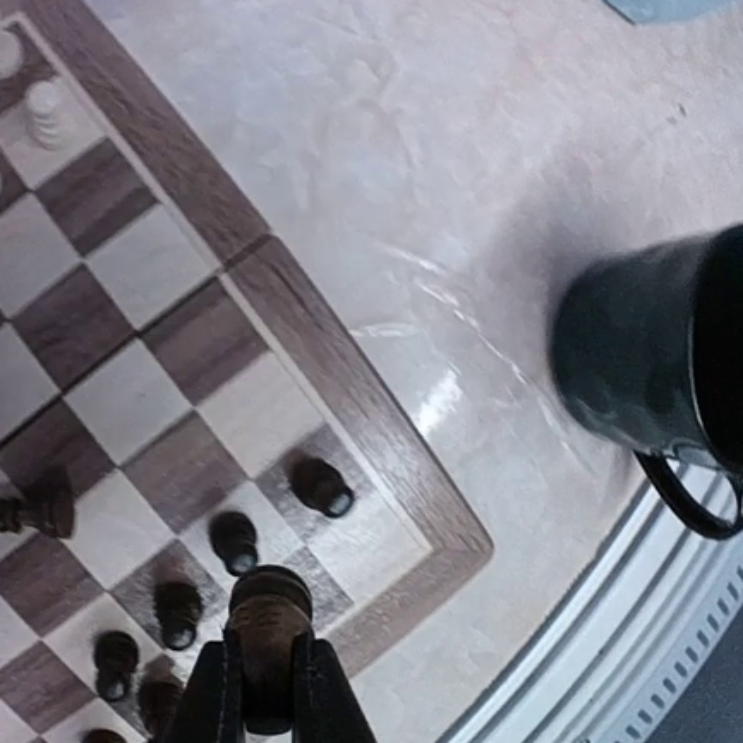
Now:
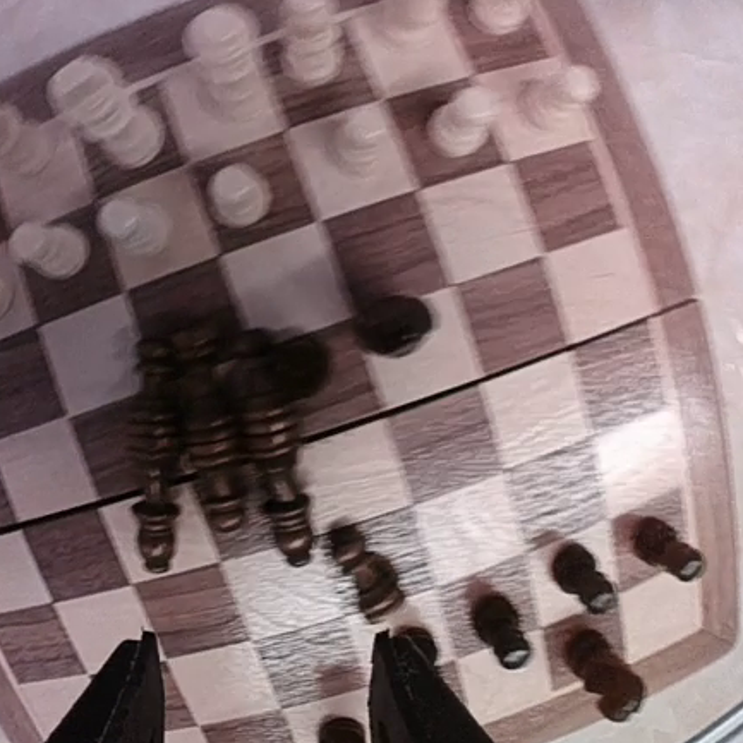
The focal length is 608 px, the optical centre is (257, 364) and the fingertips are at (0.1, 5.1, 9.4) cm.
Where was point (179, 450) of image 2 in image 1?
out of view
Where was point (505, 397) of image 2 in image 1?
[91, 400]
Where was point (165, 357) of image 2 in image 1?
out of view
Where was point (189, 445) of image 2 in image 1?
out of view
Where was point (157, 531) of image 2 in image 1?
out of view
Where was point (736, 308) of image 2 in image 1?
[361, 221]
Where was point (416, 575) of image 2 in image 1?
[83, 586]
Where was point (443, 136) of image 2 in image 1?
out of view
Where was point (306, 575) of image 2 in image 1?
out of view
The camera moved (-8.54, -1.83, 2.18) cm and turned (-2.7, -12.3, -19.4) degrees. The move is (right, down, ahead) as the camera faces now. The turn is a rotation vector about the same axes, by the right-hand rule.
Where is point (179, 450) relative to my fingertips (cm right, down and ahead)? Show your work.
In image 1: out of view, so can't triangulate
Estimated depth ≈ 16.8 cm
Right of the camera = (x - centre x) × depth / focal length = (179 - 257) × 16.8 / 608 = -2.2 cm
Down from the camera = (y - centre y) × depth / focal length = (450 - 364) × 16.8 / 608 = 2.4 cm
From the fingertips = (right, down, depth) - fingertips = (-2.2, 2.4, 16.8) - (0.1, 5.1, 9.4) = (-2.3, -2.7, 7.4) cm
Between the fingers? no
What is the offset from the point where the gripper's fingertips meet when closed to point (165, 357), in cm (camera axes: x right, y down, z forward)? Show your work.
In image 1: out of view, so can't triangulate
Estimated depth ≈ 16.7 cm
Right of the camera = (x - centre x) × depth / focal length = (165 - 257) × 16.7 / 608 = -2.5 cm
Down from the camera = (y - centre y) × depth / focal length = (357 - 364) × 16.7 / 608 = -0.2 cm
From the fingertips = (right, down, depth) - fingertips = (-2.5, -0.2, 16.7) - (0.1, 5.1, 9.4) = (-2.6, -5.3, 7.3) cm
Between the fingers? no
